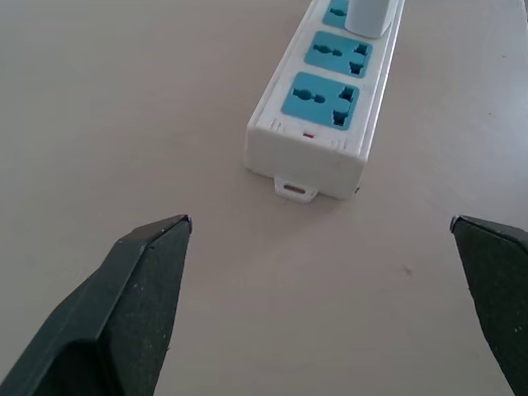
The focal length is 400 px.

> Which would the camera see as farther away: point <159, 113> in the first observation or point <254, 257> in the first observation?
Point <159, 113> in the first observation
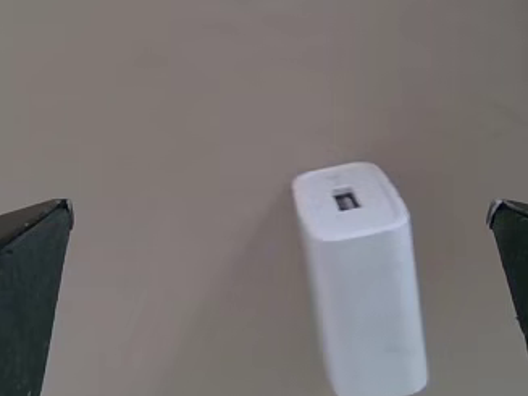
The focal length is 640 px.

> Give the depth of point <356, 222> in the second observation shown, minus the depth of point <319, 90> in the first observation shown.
-5.1 cm
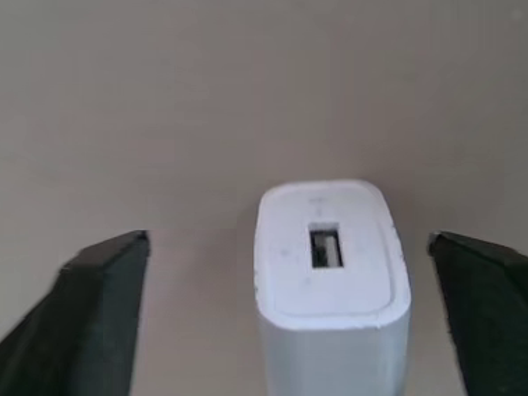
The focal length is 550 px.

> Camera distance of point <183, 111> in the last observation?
~10.4 cm
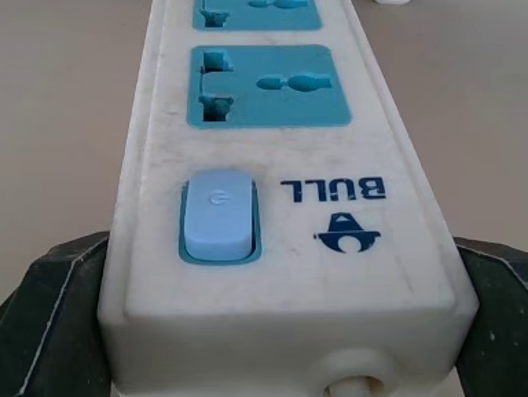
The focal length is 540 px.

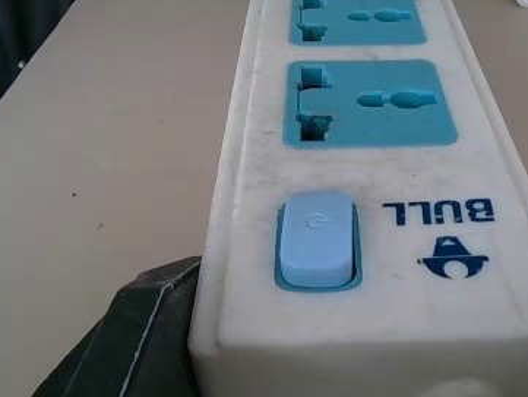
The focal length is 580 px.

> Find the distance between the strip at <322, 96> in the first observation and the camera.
~19.2 cm
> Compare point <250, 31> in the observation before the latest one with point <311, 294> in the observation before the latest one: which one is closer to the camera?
Point <311, 294> in the observation before the latest one
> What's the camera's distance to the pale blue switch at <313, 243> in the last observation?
~8.2 cm
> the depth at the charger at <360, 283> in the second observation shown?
~14.4 cm
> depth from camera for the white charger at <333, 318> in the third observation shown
~8.2 cm
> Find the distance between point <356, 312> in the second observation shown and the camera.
~14.7 cm
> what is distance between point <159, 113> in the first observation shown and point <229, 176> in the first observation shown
~6.0 cm
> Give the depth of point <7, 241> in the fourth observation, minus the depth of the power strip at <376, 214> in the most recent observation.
4.2 cm
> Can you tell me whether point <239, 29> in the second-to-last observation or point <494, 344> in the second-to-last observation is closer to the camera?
Point <494, 344> in the second-to-last observation
